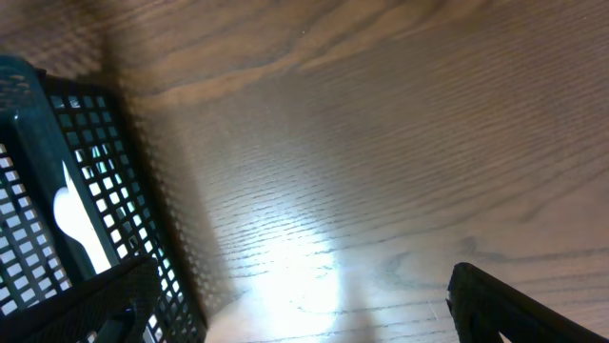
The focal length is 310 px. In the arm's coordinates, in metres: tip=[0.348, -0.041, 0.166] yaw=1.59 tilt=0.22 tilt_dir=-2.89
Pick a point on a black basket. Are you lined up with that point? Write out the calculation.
Black basket: pixel (62, 124)
Where the gripper would land: (313, 167)
Gap right in the picture ≈ -0.158 m
Gap up in the picture ≈ 0.041 m
Picture right, in the arm's axes = (cos(yaw), sin(yaw)) = (cos(1.59), sin(1.59)) = (-0.019, 1.000)
Picture up, in the arm's axes = (-sin(yaw), cos(yaw)) = (-1.000, -0.019)
Move = gap right × picture right + gap up × picture up = -0.158 × (-0.019, 1.000) + 0.041 × (-1.000, -0.019) = (-0.038, -0.159) m
New position = tip + move = (0.348, -0.041) + (-0.038, -0.159) = (0.310, -0.200) m
Distance to move = √((-0.038)² + (-0.159)²) = 0.163 m
Lined up (within 0.02 m)? 0.163 ≥ 0.02, so no
